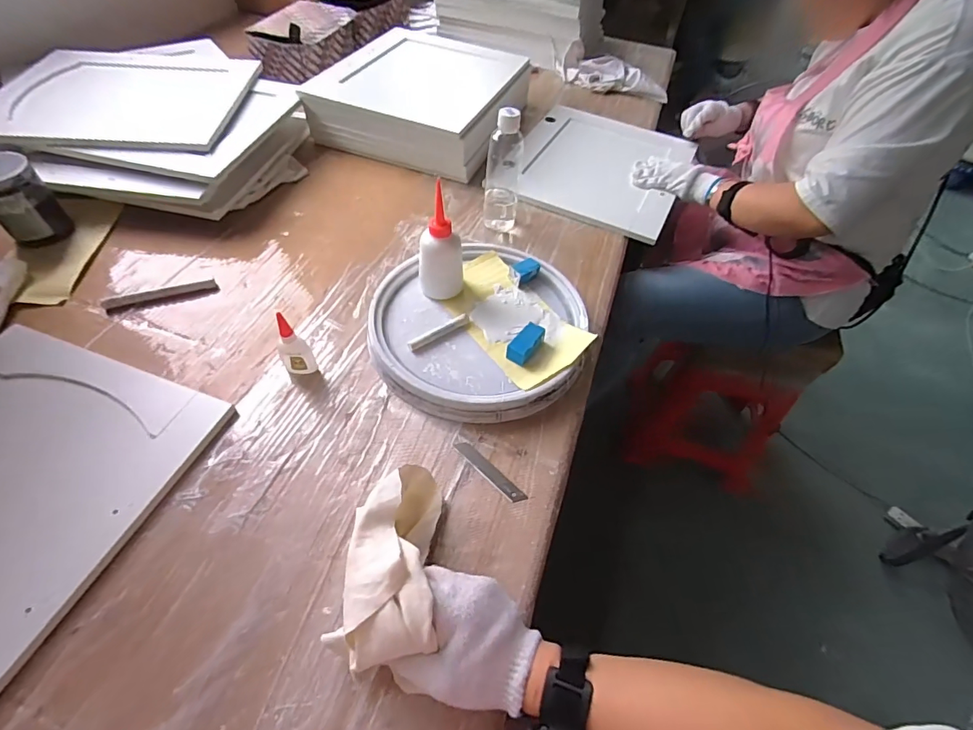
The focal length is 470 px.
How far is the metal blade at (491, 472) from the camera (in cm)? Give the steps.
Endpoints: (457, 442), (521, 501)
Real size: about 10.0 cm
Size in the image = sqrt((521 - 457)^2 + (501 - 442)^2) = 87 px
Distance = focal length * real size / size in the image = 470 * 10.0 / 87 = 54.0 cm
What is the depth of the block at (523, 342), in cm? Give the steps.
Endpoints: (540, 325), (511, 361)
Real size: about 6.0 cm
Size in the image = sqrt((540 - 511)^2 + (361 - 325)^2) = 46 px
Distance = focal length * real size / size in the image = 470 * 6.0 / 46 = 61.3 cm
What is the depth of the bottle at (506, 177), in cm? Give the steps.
Endpoints: (510, 106), (496, 231)
Real size: about 19.9 cm
Size in the image = sqrt((510 - 496)^2 + (231 - 106)^2) = 126 px
Distance = focal length * real size / size in the image = 470 * 19.9 / 126 = 74.2 cm
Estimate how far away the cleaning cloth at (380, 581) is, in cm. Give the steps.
Endpoints: (391, 471), (386, 664)
Real size: about 17.4 cm
Size in the image = sqrt((391 - 386)^2 + (664 - 471)^2) = 193 px
Distance = focal length * real size / size in the image = 470 * 17.4 / 193 = 42.4 cm
